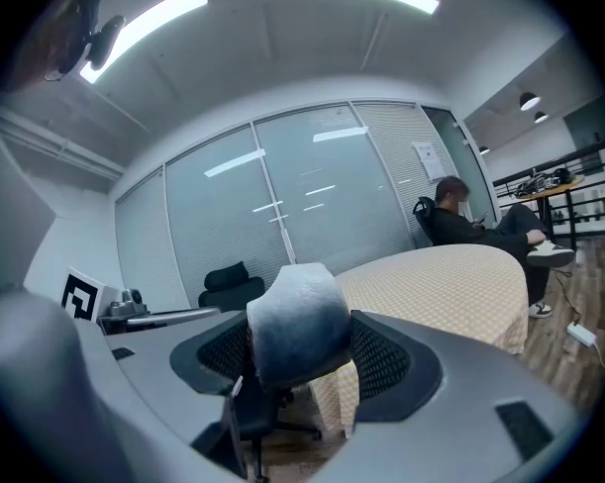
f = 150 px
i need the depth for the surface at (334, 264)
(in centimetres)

Roughly 119.1cm.

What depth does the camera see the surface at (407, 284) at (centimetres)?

Roughly 52.1cm.

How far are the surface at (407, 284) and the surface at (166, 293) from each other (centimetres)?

Roughly 189.2cm.

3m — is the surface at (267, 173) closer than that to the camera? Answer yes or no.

Yes.

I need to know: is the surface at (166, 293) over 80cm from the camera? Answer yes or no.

Yes.

